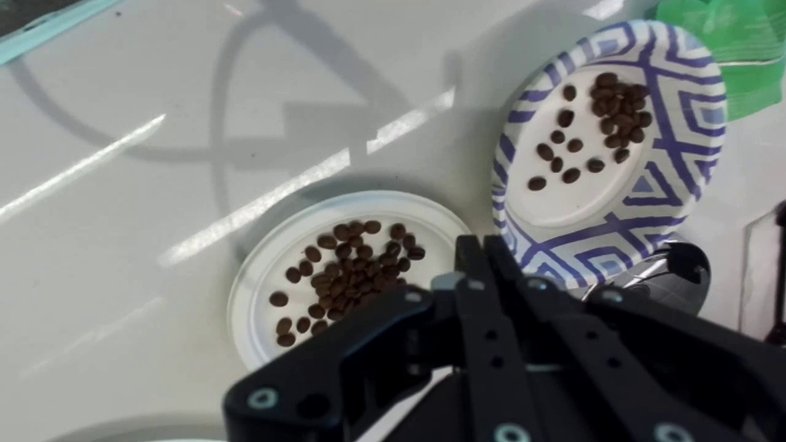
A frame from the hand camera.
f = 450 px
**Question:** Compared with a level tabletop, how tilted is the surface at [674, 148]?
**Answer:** 63 deg.

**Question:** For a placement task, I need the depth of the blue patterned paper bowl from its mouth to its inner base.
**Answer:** 3 centimeters.

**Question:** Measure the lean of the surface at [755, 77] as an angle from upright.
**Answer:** 72 deg.

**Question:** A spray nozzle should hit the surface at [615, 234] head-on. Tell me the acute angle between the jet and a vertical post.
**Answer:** 64 deg.

